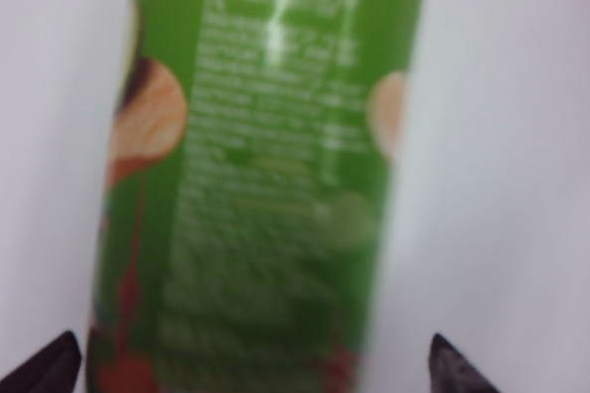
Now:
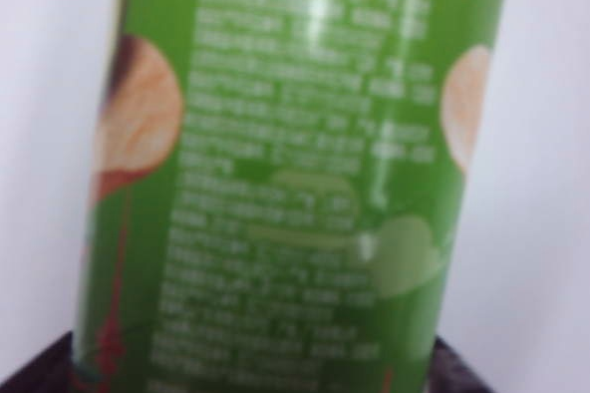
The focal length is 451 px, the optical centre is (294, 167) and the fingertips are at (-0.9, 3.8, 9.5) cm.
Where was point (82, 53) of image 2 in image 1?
[97, 66]
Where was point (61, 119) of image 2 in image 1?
[79, 121]
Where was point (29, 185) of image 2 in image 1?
[49, 176]
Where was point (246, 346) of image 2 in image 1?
[234, 289]
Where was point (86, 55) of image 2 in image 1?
[101, 68]
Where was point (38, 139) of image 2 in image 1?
[58, 138]
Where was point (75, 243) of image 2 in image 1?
[91, 220]
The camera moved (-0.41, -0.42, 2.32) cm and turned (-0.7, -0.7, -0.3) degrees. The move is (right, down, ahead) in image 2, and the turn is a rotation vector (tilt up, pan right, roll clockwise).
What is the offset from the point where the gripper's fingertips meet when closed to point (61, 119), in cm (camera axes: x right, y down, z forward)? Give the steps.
In image 1: (79, 121)
Lens distortion: small
Corrected for the turn = (79, 121) rotated by (0.7, 0.7, 0.3) degrees = (86, 115)
Parallax in x = 86 - 61 = 25 px
Pixels from centre = 86 - 294 = -208 px
Depth = (focal length · move right - pixels from centre · move ahead) / parallax = (451 · (-0.41) - (-208) · 2.32) / 25 = (-184.91 - (-482.56)) / 25 = 297.65 / 25 = 11.9 cm
Right of the camera = (x - centre x) · depth / focal length = (61 - 294) · 11.9 / 451 = -6.1 cm
Down from the camera = (y - centre y) · depth / focal length = (119 - 167) · 11.9 / 451 = -1.3 cm
Offset = (right, down, depth) - fingertips = (-6.1, -1.3, 11.9) - (-0.9, 3.8, 9.5) = (-5.2, -5.1, 2.4) cm
Between the fingers? no
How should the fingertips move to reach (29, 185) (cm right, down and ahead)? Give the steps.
In image 1: (49, 176)
Lens distortion: small
Corrected for the turn = (49, 176) rotated by (0.7, 0.7, 0.3) degrees = (56, 169)
Parallax in x = 56 - 29 = 27 px
Pixels from centre = 56 - 294 = -238 px
Depth = (focal length · move right - pixels from centre · move ahead) / parallax = (451 · (-0.41) - (-238) · 2.32) / 27 = (-184.91 - (-552.16)) / 27 = 367.25 / 27 = 13.6 cm
Right of the camera = (x - centre x) · depth / focal length = (29 - 294) · 13.6 / 451 = -8.0 cm
Down from the camera = (y - centre y) · depth / focal length = (185 - 167) · 13.6 / 451 = 0.5 cm
Offset = (right, down, depth) - fingertips = (-8.0, 0.5, 13.6) - (-0.9, 3.8, 9.5) = (-7.1, -3.3, 4.1) cm
Between the fingers? no
